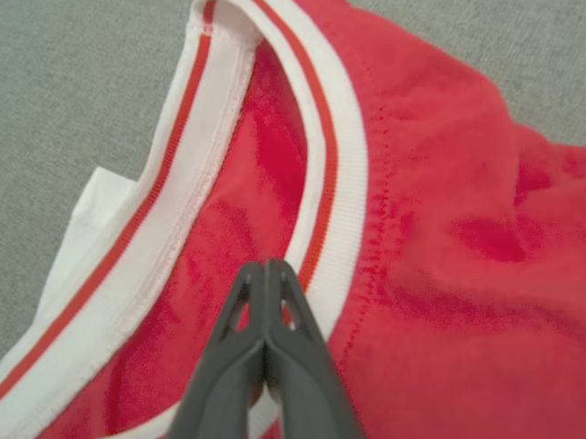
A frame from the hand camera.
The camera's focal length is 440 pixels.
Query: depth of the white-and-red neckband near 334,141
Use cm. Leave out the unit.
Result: 11.7
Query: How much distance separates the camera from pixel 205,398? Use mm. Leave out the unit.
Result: 66
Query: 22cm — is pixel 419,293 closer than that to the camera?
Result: Yes
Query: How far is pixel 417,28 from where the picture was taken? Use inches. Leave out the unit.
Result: 7.2
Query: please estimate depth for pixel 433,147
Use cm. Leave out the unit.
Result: 11.7
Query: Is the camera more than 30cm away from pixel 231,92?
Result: No
